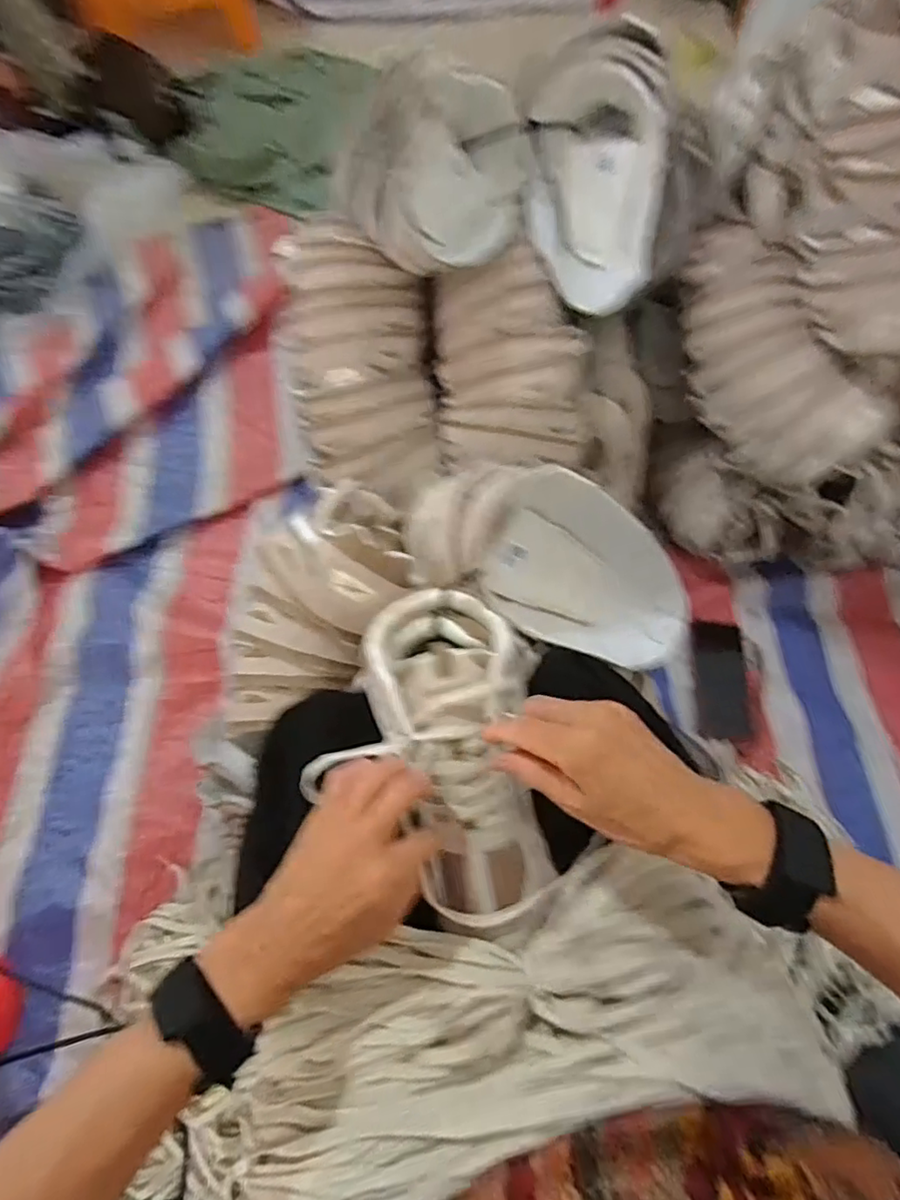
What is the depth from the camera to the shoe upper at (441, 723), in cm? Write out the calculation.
Opposite edges: (425, 589), (519, 915)
Physical size parallel to the image plane: about 23.3 cm
Size in the image = sqrt((519 - 425)^2 + (915 - 589)^2) = 339 px
Focal length: about 600 px
Depth = focal length * physical size / size in the image = 600 * 23.3 / 339 = 41.2 cm
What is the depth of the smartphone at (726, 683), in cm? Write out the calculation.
Opposite edges: (713, 621), (726, 742)
Physical size parallel to the image plane: about 16.9 cm
Size in the image = sqrt((726 - 713)^2 + (742 - 621)^2) = 122 px
Depth = focal length * physical size / size in the image = 600 * 16.9 / 122 = 83.1 cm
